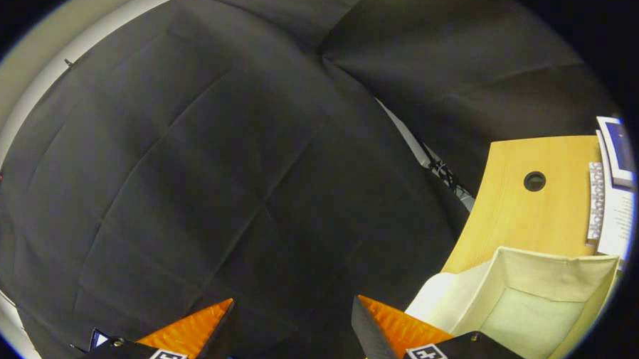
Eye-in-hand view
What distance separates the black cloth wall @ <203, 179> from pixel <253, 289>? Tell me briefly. The estimated distance from pixel <253, 289> to the black cloth wall @ <203, 179> is 41.0 cm.
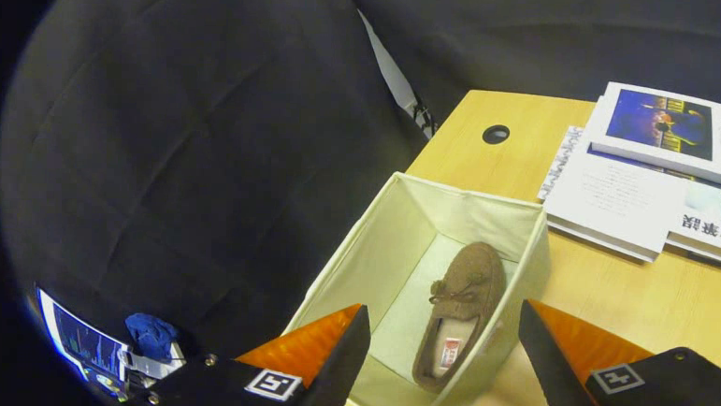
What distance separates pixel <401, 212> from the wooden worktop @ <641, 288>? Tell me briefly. The estimated distance from the wooden worktop @ <641, 288> to pixel <401, 212> is 34.1 cm.
